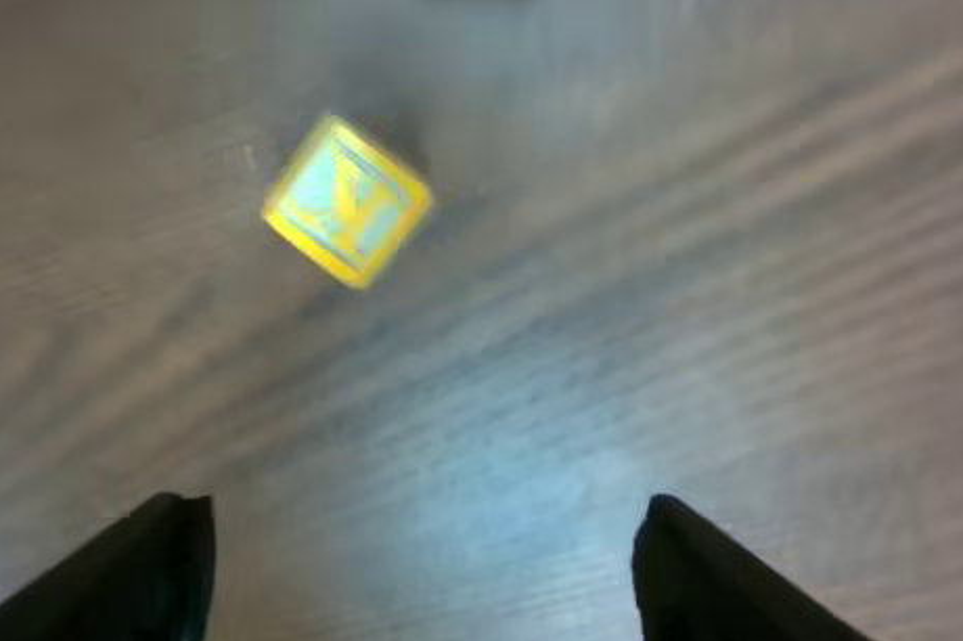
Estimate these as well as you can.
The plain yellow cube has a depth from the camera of 15.7cm.
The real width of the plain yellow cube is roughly 3.2cm.
